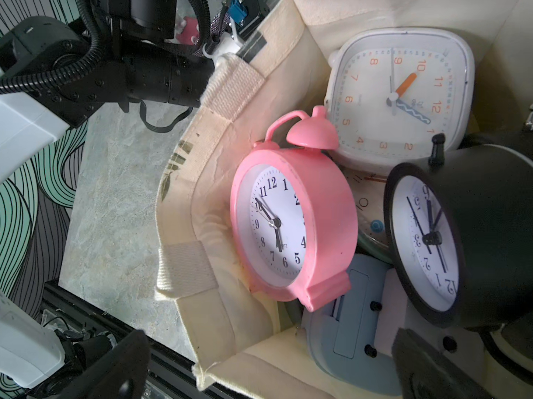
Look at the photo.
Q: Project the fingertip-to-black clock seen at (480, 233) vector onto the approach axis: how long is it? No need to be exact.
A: 3 centimeters forward.
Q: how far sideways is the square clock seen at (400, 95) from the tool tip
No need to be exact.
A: I'd say 9 centimeters to the right.
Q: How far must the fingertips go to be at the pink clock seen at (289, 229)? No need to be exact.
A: Something like 9 centimeters.
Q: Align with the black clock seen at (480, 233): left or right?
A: Right, judging by the image.
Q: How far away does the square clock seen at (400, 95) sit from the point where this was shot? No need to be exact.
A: Roughly 17 centimeters from the viewpoint.
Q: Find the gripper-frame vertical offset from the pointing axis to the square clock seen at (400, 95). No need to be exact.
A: Go 7 centimeters up.
